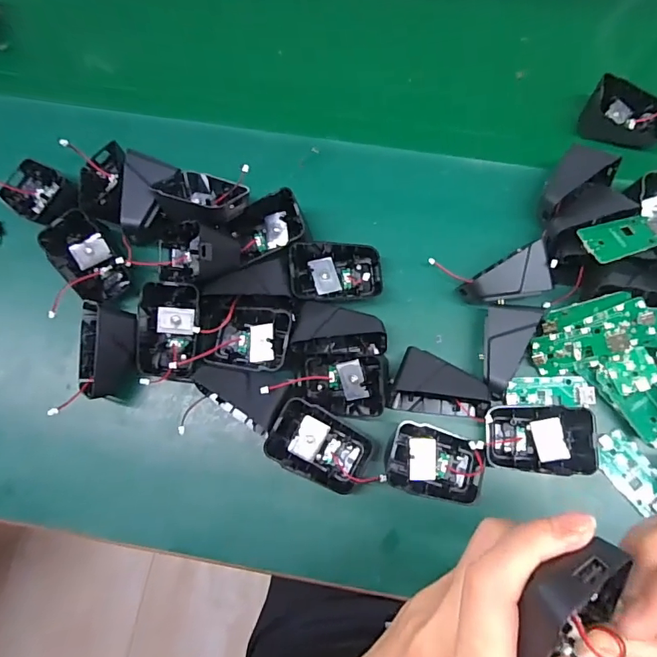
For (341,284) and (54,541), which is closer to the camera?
(341,284)

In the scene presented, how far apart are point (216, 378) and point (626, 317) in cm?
29.7

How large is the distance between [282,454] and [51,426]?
0.177 m

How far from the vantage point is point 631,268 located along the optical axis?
0.325 metres

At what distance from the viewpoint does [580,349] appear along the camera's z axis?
1.091 ft

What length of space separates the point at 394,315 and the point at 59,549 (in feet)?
3.530

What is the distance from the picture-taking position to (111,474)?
1.170ft

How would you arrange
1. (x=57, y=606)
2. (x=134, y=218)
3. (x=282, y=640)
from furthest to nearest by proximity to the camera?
(x=57, y=606)
(x=282, y=640)
(x=134, y=218)

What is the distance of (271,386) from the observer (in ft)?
1.089

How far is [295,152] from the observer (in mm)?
410

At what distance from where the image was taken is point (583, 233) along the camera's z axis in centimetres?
32.9

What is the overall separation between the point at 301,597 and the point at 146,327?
0.322m

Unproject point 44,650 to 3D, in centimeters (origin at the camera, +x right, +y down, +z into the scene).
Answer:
(-58.8, 67.1, 104.5)

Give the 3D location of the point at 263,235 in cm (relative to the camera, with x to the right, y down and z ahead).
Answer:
(-5.2, -7.7, 38.6)

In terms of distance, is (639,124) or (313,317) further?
(639,124)

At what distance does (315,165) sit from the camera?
40.9 centimetres

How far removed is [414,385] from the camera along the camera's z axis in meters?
0.313

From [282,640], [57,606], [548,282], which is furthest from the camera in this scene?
[57,606]

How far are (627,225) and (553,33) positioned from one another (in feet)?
1.252

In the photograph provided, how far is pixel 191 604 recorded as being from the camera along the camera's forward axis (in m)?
1.062

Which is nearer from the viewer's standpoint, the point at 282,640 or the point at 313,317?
the point at 313,317

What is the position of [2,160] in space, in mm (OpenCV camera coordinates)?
(-289, -151, 440)

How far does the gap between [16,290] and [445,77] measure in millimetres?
545
